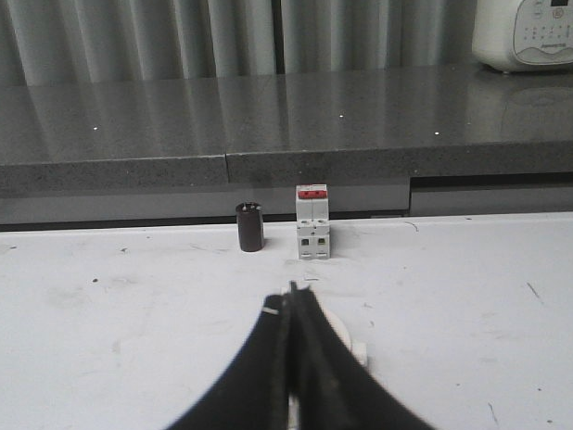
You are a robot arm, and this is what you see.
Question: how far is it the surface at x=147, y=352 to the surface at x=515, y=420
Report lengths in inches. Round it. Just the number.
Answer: 11

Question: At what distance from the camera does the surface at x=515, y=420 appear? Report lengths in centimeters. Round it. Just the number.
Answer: 31

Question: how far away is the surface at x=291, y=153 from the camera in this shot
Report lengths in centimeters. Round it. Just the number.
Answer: 55

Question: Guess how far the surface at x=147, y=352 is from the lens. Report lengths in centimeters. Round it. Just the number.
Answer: 39

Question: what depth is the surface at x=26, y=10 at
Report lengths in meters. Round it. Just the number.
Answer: 1.14

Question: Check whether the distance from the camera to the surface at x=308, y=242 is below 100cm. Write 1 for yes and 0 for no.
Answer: 1

